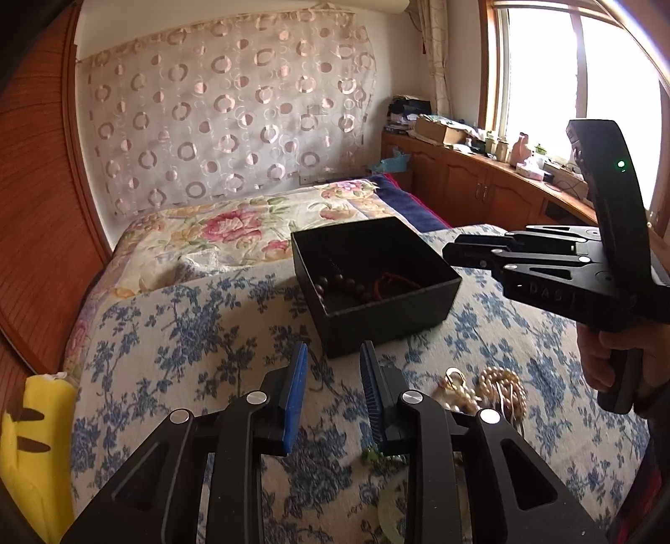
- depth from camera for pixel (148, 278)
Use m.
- 0.714 meters
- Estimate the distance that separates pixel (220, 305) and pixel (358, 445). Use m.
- 0.202 meters
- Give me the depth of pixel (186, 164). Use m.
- 1.542 meters
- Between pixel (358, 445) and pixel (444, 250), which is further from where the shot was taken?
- pixel (444, 250)
